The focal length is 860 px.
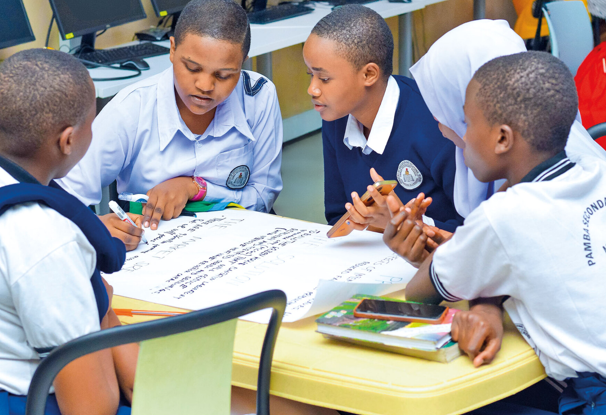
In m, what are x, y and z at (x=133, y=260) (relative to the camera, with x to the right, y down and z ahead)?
(-0.31, 0.10, 1.59)

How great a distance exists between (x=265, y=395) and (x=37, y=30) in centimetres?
251

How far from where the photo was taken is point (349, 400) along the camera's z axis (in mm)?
1122

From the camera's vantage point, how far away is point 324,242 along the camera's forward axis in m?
1.66

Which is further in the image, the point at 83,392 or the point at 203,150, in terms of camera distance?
the point at 203,150

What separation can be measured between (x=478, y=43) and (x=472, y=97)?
307mm

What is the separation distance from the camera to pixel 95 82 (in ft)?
9.34

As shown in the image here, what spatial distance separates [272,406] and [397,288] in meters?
0.28

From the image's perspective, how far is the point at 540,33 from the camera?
16.6ft

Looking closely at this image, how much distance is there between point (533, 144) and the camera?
125 cm

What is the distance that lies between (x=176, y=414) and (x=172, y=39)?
1.18 m

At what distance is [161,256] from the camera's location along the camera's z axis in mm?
1604

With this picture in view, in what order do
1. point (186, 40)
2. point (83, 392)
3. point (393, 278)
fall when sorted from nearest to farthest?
point (83, 392) → point (393, 278) → point (186, 40)

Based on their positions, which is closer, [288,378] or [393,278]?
[288,378]

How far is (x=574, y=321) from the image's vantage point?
1.18 meters

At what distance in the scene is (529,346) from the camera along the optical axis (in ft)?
4.00

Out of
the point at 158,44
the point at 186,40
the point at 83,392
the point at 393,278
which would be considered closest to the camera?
the point at 83,392

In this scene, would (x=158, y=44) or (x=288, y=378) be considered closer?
(x=288, y=378)

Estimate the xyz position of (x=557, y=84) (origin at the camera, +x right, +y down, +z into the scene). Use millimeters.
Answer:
(371, -179, 1245)

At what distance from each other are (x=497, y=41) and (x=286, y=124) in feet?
10.4

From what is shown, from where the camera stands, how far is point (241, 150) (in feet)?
6.99

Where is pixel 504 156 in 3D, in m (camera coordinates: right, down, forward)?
(0.30, -0.08, 1.27)

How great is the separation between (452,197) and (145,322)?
1.06 metres
